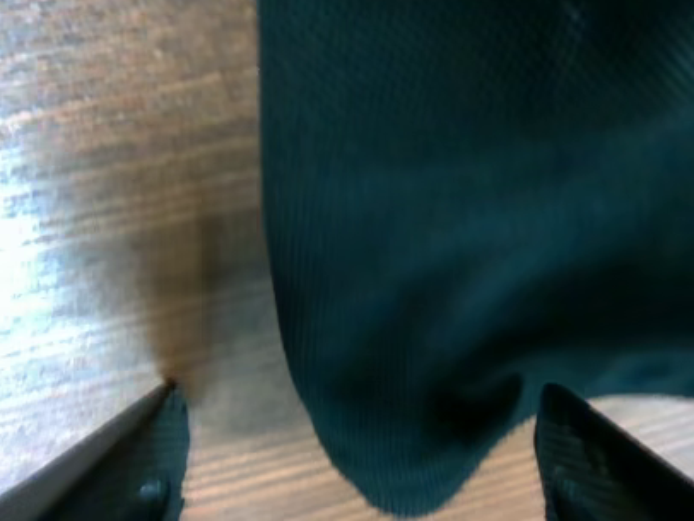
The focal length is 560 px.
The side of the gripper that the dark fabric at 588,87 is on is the right.
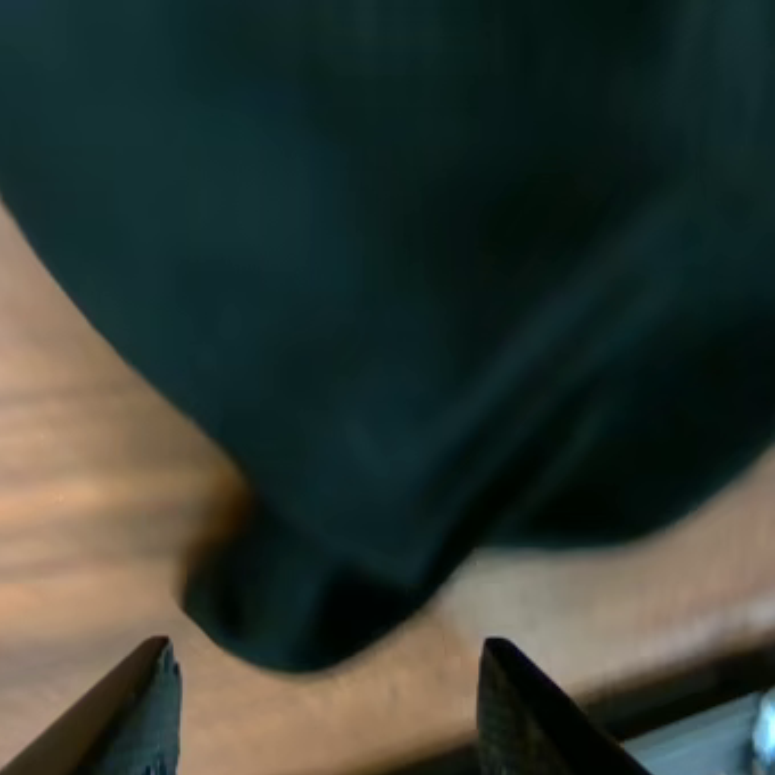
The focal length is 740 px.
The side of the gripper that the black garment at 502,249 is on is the right.
